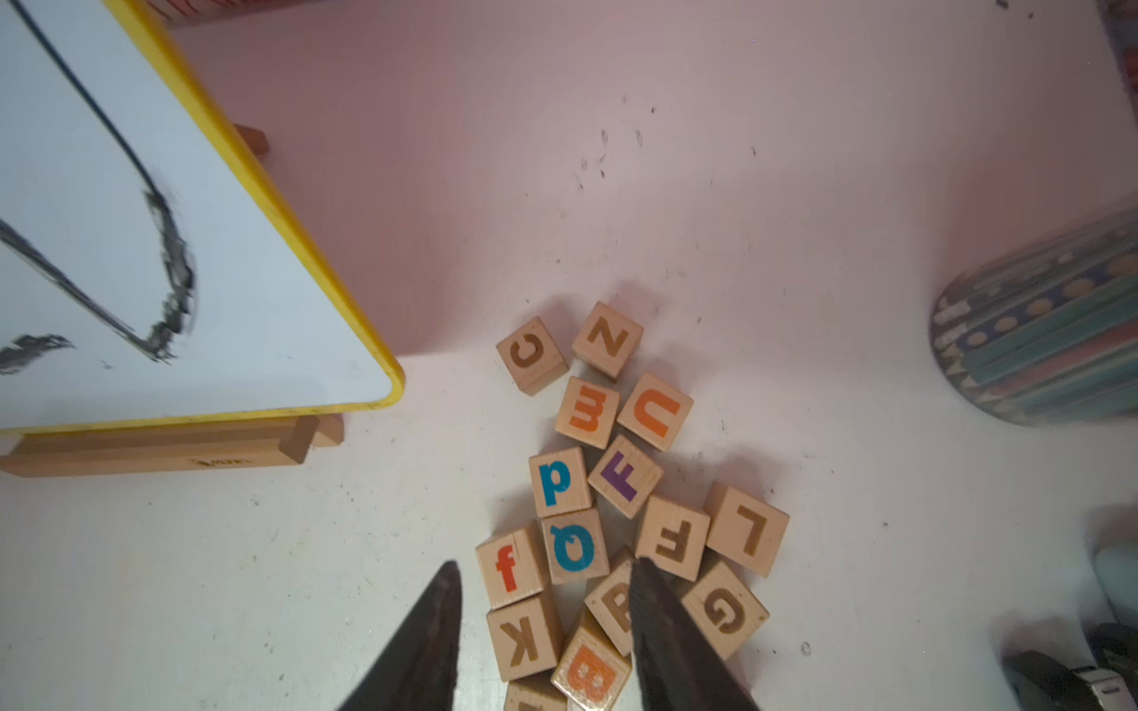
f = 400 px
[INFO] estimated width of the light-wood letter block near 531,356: 3.0 cm.
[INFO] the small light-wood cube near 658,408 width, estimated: 2.9 cm.
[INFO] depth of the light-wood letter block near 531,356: 22.9 cm.
